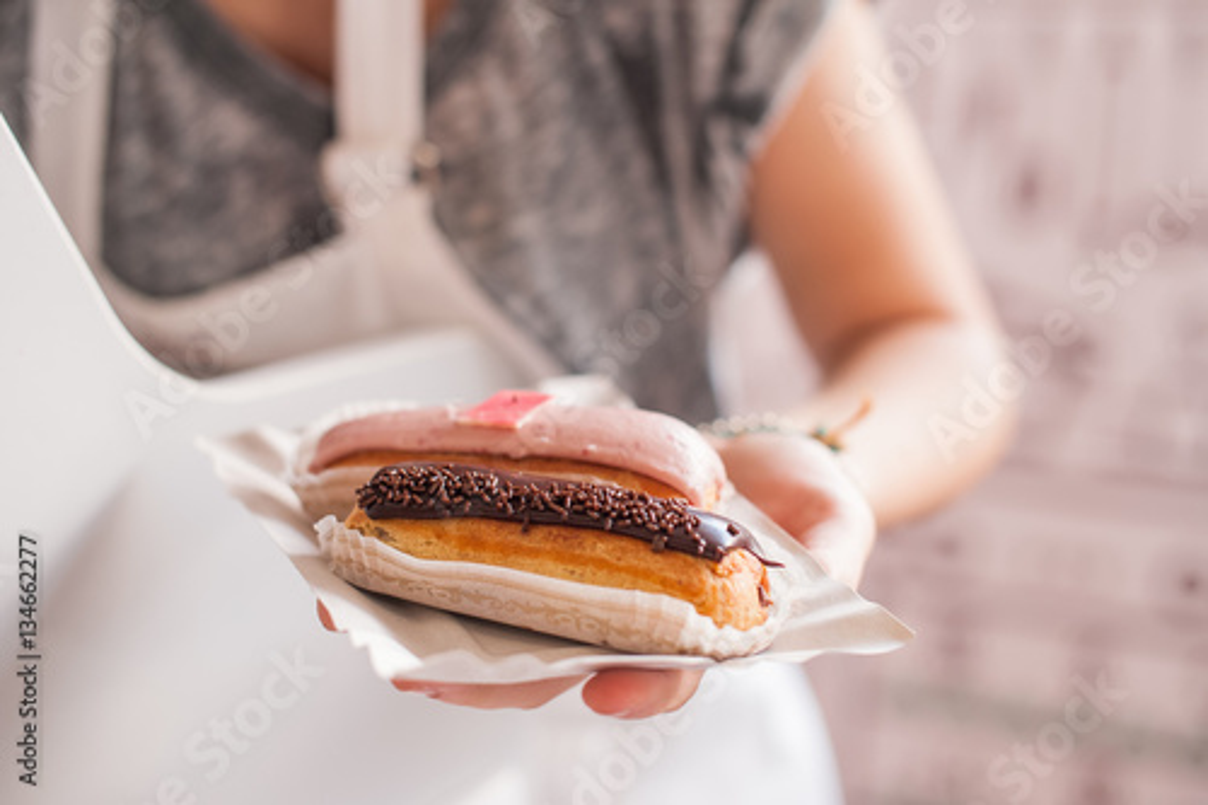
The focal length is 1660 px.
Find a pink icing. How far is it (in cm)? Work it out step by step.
Location: (547, 438)
Edges: (324, 433), (716, 453)
Apparent size = √((716 - 324)² + (453 - 433)²) = 393 px
True size ≈ 12.1 cm
Depth = focal length × true size / apparent size = 1660 × 12.1 / 393 = 51.1 cm
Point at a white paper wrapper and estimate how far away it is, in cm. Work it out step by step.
Location: (525, 649)
Edges: (221, 479), (907, 639)
Apparent size = √((907 - 221)² + (639 - 479)²) = 704 px
True size ≈ 19.6 cm
Depth = focal length × true size / apparent size = 1660 × 19.6 / 704 = 46.2 cm
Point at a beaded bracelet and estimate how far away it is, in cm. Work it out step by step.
Location: (783, 426)
Edges: (699, 429), (870, 409)
Apparent size = √((870 - 699)² + (429 - 409)²) = 172 px
True size ≈ 6.0 cm
Depth = focal length × true size / apparent size = 1660 × 6.0 / 172 = 57.9 cm
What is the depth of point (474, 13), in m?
0.697
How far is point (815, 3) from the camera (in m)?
0.702
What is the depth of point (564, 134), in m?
0.728
